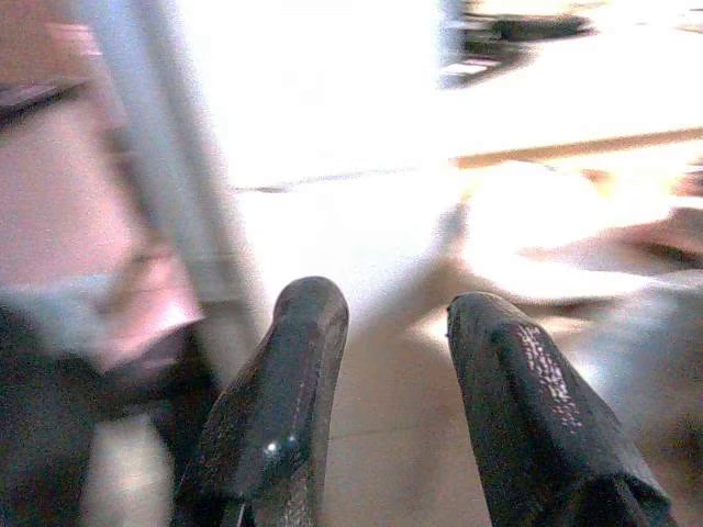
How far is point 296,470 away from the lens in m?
0.058

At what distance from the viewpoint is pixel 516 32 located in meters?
0.874

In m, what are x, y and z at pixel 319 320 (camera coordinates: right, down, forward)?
(-0.006, 0.010, 0.078)

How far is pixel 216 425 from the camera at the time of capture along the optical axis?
61 millimetres

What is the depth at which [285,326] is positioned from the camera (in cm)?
7.5

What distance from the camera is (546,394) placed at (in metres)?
0.062

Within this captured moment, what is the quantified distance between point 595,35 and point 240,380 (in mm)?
1055

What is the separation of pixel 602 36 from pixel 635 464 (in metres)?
1.034

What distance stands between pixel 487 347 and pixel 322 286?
0.037 meters

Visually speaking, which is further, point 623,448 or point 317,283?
point 317,283

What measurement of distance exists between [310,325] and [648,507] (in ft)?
0.173

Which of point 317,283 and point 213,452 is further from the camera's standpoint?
point 317,283

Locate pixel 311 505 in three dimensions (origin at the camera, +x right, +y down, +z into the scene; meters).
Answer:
(-0.006, 0.034, 0.062)

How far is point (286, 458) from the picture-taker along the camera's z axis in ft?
0.185

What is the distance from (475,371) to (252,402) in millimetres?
41

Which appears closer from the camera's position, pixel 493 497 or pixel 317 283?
pixel 493 497

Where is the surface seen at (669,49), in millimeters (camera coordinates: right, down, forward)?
(577, -390, 816)

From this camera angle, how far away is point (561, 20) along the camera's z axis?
34.43 inches

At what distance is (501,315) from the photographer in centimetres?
8.0

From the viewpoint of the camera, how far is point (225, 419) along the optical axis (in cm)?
6.1

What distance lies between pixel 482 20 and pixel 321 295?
99.0 centimetres
